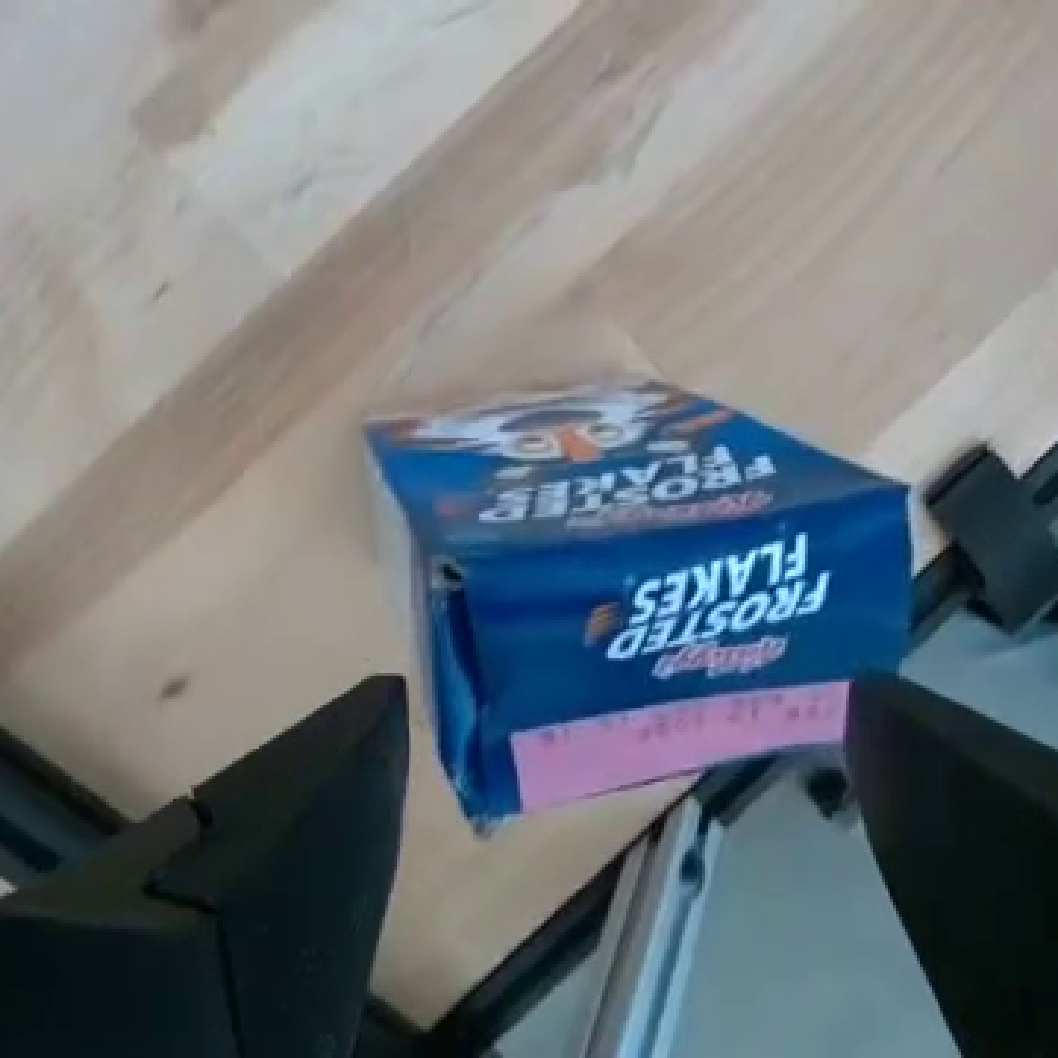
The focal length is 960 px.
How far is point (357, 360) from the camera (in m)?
0.228
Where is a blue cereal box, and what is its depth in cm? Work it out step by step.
Position in the image: (653, 556)
Opposite edges: (418, 623), (905, 511)
Size in the image = √((905 − 418)² + (623 − 511)²) = 500 px
Real size ≈ 6.9 cm
Distance = focal length × real size / size in the image = 960 × 6.9 / 500 = 13.2 cm
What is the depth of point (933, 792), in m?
0.087
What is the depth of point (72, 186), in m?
0.204
